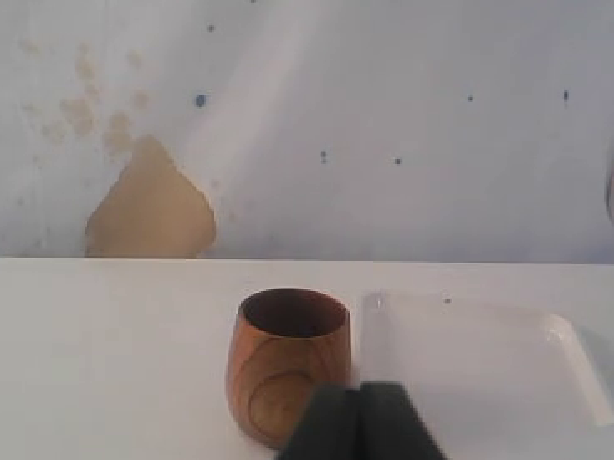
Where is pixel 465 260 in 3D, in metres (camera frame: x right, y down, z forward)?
(0.134, 0.025, 0.688)

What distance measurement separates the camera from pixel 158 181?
62.6 centimetres

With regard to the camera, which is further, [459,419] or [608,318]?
[608,318]

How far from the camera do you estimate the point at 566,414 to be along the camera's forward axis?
0.466 metres

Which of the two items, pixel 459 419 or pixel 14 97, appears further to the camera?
pixel 14 97

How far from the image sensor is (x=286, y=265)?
644 millimetres

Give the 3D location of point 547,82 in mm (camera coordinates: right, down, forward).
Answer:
(188, -115, 633)

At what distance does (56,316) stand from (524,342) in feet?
1.001

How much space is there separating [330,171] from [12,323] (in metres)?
0.254

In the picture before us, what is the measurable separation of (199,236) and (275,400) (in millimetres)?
266

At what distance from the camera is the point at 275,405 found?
403 millimetres

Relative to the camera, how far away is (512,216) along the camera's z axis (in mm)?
676

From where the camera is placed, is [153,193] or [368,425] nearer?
[368,425]

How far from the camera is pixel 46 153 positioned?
0.607m

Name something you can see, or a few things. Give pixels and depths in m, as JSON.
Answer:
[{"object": "white tray", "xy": [514, 357], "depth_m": 0.523}, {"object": "brown wooden cup", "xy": [286, 357], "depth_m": 0.397}]

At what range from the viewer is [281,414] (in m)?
0.404

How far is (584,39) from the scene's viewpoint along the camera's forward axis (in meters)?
0.622

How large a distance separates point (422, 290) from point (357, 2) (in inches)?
8.55
